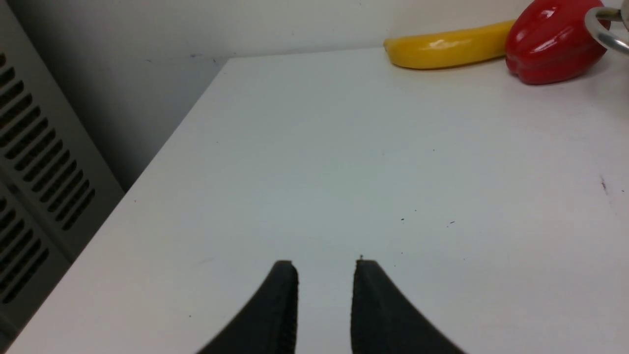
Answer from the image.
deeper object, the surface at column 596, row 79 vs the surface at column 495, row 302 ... The surface at column 596, row 79
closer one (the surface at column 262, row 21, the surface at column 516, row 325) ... The surface at column 516, row 325
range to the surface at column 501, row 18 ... 49.5 cm
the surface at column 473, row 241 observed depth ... 29.5 cm
